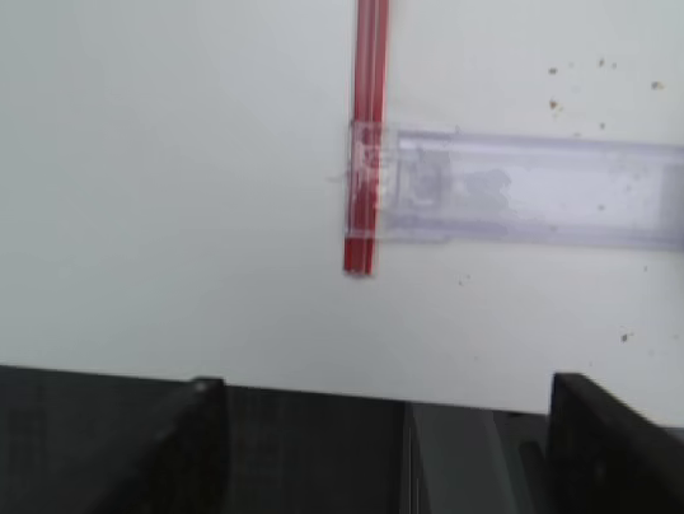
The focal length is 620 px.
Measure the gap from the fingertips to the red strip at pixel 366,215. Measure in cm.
11 cm
